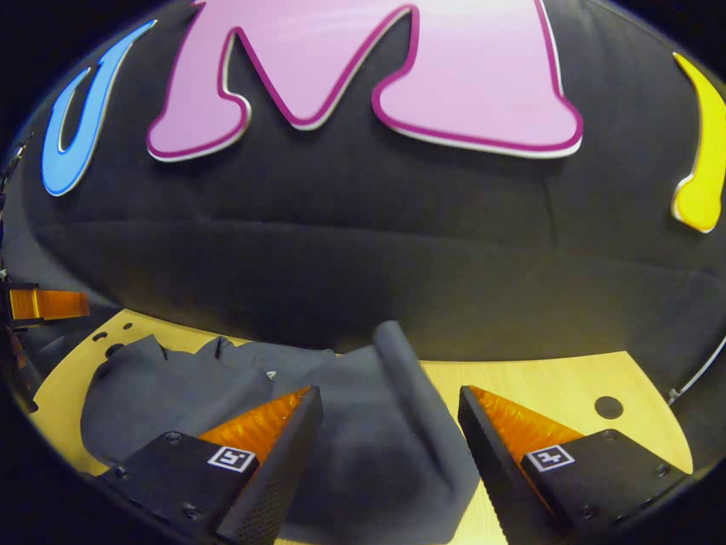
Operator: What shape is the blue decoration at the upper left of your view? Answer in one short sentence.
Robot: It is shaped like a curved, rounded letter U.
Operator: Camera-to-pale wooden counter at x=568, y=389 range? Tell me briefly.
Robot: Roughly 278 millimetres.
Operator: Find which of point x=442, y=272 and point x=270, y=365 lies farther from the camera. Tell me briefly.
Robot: I think point x=270, y=365.
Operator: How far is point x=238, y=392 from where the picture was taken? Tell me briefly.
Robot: It's about 287 millimetres away.
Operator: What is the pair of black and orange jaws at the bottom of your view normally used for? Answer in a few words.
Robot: Gripping and picking up objects
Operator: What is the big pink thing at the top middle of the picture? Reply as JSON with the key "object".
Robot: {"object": "letter M"}
